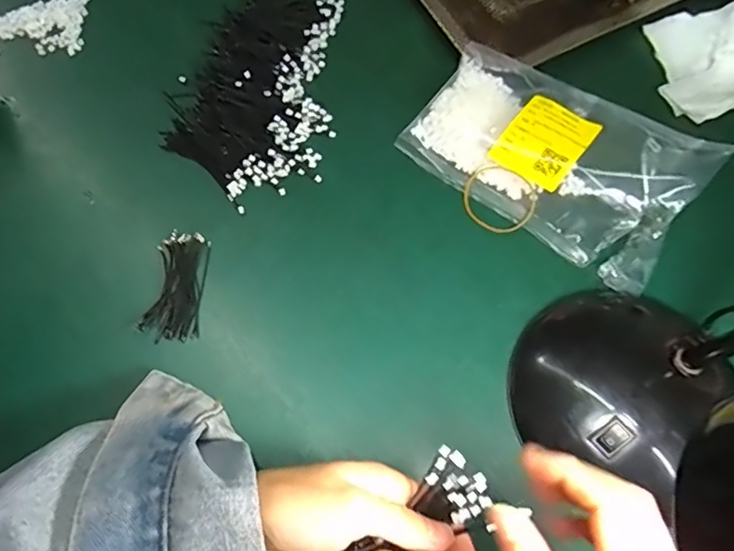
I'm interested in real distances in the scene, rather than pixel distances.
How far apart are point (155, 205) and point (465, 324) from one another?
0.235 metres

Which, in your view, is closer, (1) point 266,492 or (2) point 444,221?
(1) point 266,492

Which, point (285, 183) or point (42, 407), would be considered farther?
point (285, 183)

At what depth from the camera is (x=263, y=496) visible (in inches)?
9.73

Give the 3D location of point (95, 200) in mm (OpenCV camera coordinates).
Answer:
(-201, -56, 377)

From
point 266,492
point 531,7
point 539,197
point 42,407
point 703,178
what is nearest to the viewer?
point 266,492

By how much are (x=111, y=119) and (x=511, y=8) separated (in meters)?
0.338

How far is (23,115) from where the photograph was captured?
0.393m

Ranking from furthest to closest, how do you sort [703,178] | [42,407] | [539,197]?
[539,197]
[703,178]
[42,407]

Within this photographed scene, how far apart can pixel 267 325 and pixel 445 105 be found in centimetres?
21.2

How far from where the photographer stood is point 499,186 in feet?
1.344

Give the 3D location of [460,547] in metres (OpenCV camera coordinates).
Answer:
(0.043, 0.130, 0.271)

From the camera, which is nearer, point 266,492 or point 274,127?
point 266,492

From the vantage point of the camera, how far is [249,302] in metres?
0.366

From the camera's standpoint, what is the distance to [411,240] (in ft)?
1.309

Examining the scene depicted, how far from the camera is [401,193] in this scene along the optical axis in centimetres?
40.6

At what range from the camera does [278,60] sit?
1.383 feet

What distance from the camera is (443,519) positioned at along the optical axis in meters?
0.276

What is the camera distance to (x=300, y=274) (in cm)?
38.0

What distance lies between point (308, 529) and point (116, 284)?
0.209 meters

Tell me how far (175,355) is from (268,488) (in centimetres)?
13.2

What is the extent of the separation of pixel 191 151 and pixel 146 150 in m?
0.037

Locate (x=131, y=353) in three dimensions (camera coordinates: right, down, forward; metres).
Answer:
(-0.155, 0.052, 0.339)
